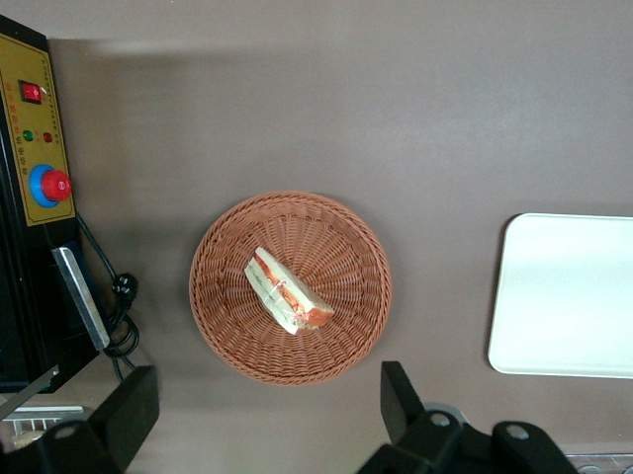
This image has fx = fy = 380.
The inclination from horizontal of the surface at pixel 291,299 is 44 degrees.
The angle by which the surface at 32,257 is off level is 87 degrees.
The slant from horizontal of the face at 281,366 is 54 degrees.
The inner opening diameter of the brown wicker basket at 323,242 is 0.277 meters.
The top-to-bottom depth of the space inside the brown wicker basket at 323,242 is 0.044 meters.
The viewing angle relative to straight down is 10 degrees.
